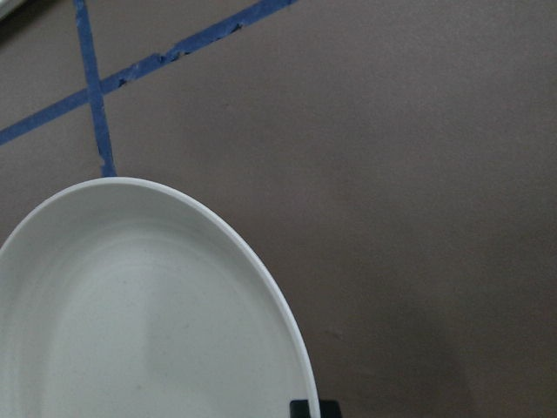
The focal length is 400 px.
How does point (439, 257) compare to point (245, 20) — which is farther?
point (245, 20)

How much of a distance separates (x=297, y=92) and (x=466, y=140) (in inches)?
3.19

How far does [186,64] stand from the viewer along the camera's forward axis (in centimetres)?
22.2

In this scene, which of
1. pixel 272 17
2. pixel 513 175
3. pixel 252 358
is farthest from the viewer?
pixel 272 17

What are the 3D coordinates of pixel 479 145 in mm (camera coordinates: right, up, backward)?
(84, 26, -168)

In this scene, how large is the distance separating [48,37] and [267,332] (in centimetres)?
23.6

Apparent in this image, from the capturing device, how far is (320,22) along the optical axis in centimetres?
19.8

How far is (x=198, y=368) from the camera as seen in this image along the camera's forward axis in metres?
0.193

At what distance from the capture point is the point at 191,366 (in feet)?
0.640

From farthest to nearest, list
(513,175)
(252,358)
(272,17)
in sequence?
1. (272,17)
2. (252,358)
3. (513,175)

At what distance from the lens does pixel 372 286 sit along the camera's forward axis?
6.95 inches

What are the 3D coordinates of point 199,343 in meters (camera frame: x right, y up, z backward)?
(-0.039, -0.066, -0.194)

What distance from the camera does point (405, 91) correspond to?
0.592 ft

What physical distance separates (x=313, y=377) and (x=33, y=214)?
160 millimetres

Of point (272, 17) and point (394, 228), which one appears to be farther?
point (272, 17)

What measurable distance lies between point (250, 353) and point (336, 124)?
114mm

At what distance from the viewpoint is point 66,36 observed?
0.256 metres

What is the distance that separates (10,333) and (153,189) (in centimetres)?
12.8

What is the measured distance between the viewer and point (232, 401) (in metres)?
0.185

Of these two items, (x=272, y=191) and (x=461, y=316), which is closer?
(x=461, y=316)

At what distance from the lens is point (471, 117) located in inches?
6.69

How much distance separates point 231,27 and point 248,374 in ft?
0.575

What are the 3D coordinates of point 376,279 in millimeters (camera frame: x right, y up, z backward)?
(42, -32, -176)
